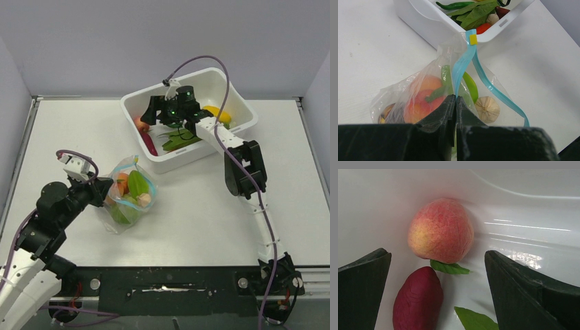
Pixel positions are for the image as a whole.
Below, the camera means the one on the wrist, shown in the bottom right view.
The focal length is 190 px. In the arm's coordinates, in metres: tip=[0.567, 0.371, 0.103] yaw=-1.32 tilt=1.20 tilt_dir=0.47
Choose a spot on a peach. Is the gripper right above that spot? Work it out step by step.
Peach: at (441, 230)
Where the gripper would land: (456, 256)
Error right in the image: about -0.005 m
Error up in the image: about 0.023 m
Image right, in the arm's axes = (cos(yaw), sin(yaw)) = (cos(-1.32), sin(-1.32)) = (0.248, -0.969)
Image up, in the arm's axes = (-sin(yaw), cos(yaw)) = (0.969, 0.248)
Move = error right * image right + error up * image up = -0.005 * (0.248, -0.969) + 0.023 * (0.969, 0.248) = (0.021, 0.011) m
New position = tip + move = (0.567, 0.371) + (0.021, 0.011) = (0.588, 0.382) m
Length of the move = sqrt(0.021^2 + 0.011^2) = 0.024 m
Lined up (within 0.02 m)? 0.024 >= 0.02, so no
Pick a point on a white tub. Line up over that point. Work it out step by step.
White tub: at (538, 174)
Where the gripper would land: (456, 256)
Error right in the image: about 0.080 m
Error up in the image: about 0.050 m
Image right, in the arm's axes = (cos(yaw), sin(yaw)) = (cos(-1.32), sin(-1.32)) = (0.248, -0.969)
Image up, in the arm's axes = (-sin(yaw), cos(yaw)) = (0.969, 0.248)
Move = error right * image right + error up * image up = 0.080 * (0.248, -0.969) + 0.050 * (0.969, 0.248) = (0.068, -0.065) m
New position = tip + move = (0.567, 0.371) + (0.068, -0.065) = (0.635, 0.306) m
Length of the move = sqrt(0.068^2 + (-0.065)^2) = 0.094 m
Lined up before moving (within 0.02 m)? 0.094 >= 0.02, so no
